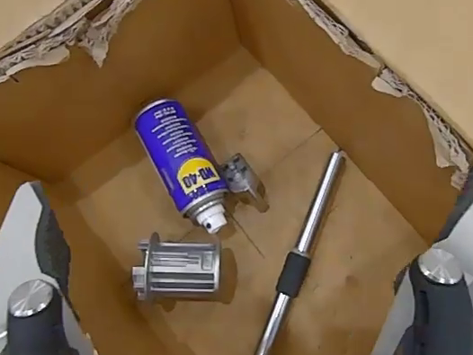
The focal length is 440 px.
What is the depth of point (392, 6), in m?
0.243
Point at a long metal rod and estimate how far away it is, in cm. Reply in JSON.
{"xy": [295, 267], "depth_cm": 33.9}
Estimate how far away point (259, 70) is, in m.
0.414
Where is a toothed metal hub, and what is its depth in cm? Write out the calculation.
Location: (180, 270)
Edge pixels: (178, 242), (178, 297)
Span in pixels = 297 - 242 = 55 px
True span ≈ 4.1 cm
Distance = focal length · true span / span in pixels = 440 · 4.1 / 55 = 32.8 cm
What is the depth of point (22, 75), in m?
0.291
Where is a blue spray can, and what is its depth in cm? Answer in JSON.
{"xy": [182, 169], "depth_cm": 34.8}
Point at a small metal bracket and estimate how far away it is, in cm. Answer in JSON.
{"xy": [243, 180], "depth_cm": 36.3}
